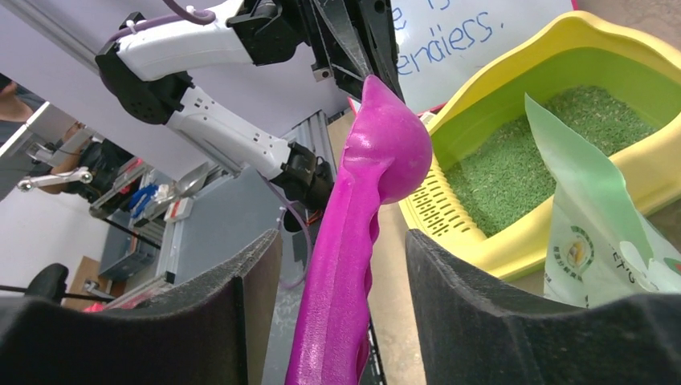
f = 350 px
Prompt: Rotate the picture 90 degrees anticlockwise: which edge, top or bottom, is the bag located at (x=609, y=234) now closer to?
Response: top

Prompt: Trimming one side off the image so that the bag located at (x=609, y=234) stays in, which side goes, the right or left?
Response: left

